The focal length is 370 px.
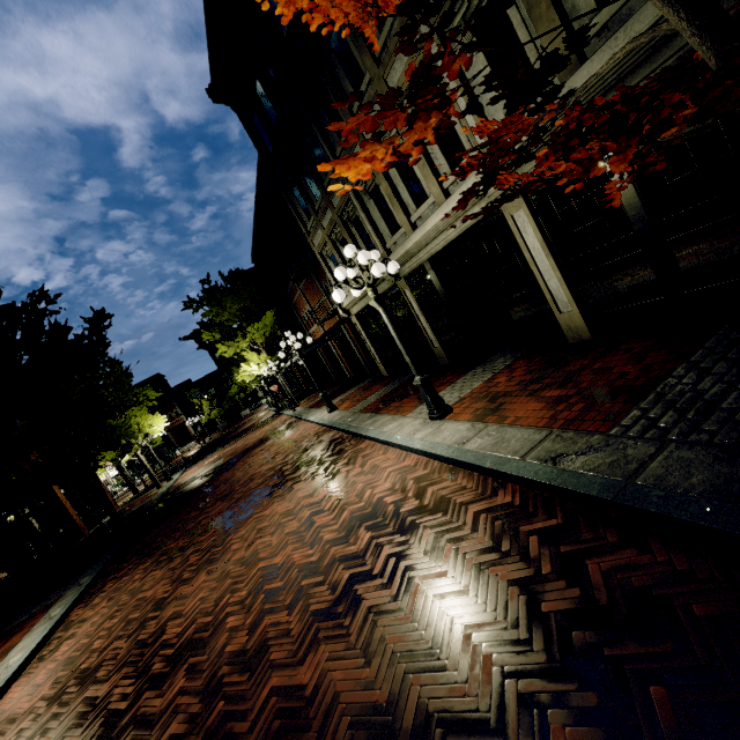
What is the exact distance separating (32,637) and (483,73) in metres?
14.1

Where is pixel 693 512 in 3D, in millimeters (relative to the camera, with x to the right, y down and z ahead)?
(2187, 966, 2504)

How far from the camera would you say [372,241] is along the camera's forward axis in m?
11.8

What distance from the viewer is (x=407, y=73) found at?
106 inches

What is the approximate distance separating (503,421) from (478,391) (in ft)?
6.58

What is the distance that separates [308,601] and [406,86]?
29.5ft

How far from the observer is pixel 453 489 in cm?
473

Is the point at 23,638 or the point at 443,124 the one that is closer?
the point at 443,124

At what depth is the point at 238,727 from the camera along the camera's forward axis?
3.05m

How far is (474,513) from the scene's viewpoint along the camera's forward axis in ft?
13.2

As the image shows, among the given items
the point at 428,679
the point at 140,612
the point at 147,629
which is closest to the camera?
the point at 428,679

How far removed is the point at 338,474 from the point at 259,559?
2280 millimetres

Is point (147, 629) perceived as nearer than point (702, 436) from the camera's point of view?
No

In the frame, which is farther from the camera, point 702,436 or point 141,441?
point 141,441

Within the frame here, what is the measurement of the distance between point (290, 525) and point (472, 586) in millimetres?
4165

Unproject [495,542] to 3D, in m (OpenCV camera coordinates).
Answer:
(1.17, 1.62, 3.46)

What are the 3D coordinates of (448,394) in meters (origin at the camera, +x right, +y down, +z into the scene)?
(1.76, 0.56, 8.35)

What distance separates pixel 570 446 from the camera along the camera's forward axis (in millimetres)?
3984

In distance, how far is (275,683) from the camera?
3275mm

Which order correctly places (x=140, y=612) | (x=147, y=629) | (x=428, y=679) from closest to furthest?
(x=428, y=679) < (x=147, y=629) < (x=140, y=612)

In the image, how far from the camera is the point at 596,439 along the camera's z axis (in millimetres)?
3859

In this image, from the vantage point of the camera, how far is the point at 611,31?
15.0ft

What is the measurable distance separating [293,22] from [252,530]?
12031 mm
